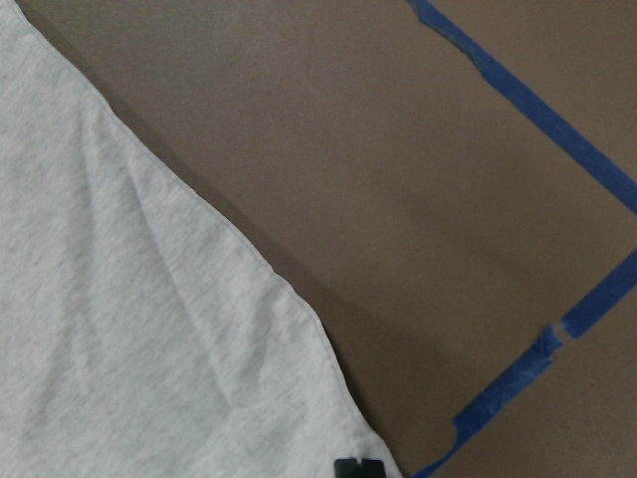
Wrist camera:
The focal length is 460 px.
point (x=37, y=296) distance from lens (m): 0.222
point (x=206, y=246) depth (m): 0.212
point (x=399, y=156) depth from viewpoint (m): 0.209
